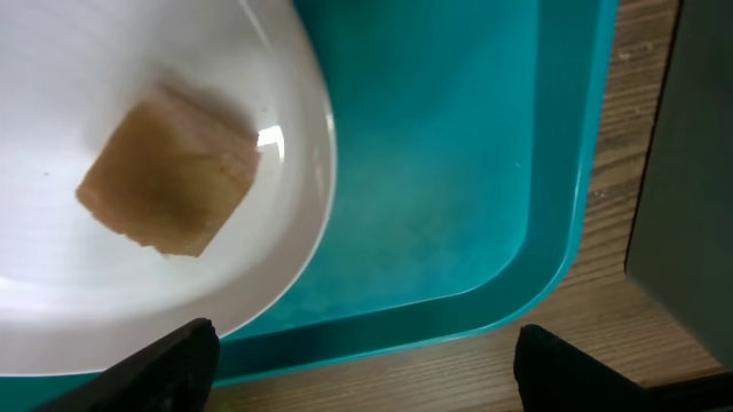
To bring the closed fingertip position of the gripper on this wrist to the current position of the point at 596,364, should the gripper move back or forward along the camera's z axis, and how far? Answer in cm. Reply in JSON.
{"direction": "back", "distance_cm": 2.5}

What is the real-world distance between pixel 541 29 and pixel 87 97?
146mm

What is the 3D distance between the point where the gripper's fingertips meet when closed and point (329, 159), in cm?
6.5

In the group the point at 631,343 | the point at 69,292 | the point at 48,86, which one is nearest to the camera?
the point at 48,86

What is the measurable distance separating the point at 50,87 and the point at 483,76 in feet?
0.45

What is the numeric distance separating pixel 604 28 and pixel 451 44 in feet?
0.14

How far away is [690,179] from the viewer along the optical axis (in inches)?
5.31

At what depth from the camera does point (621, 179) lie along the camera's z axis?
15.6 cm

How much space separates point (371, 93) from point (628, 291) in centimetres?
17.6

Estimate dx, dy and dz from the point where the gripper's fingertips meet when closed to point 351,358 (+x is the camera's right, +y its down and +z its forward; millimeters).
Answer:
(-7, 42, 89)

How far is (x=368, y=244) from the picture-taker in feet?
0.53

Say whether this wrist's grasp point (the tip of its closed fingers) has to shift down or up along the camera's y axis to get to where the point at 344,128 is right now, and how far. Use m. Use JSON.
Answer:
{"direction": "up", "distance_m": 0.061}

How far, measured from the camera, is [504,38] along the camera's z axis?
0.388ft

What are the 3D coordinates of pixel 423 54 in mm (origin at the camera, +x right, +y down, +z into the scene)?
(18, -49, 119)

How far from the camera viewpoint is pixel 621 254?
181 millimetres

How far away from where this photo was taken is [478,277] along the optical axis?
0.583 ft

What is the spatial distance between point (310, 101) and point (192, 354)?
0.269 ft

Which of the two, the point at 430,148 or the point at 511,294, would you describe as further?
the point at 511,294

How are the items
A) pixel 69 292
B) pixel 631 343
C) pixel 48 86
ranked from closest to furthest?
pixel 48 86 < pixel 69 292 < pixel 631 343

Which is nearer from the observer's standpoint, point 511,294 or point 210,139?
point 210,139

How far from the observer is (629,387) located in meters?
0.06

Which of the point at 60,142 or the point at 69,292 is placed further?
the point at 69,292

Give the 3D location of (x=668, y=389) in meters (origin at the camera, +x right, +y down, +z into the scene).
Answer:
(0.207, 0.125, 0.253)

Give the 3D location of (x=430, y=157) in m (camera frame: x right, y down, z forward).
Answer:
(0.023, -0.019, 0.140)

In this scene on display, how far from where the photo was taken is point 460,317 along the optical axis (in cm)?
18.2

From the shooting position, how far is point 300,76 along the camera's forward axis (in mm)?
119

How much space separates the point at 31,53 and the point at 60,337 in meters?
0.12
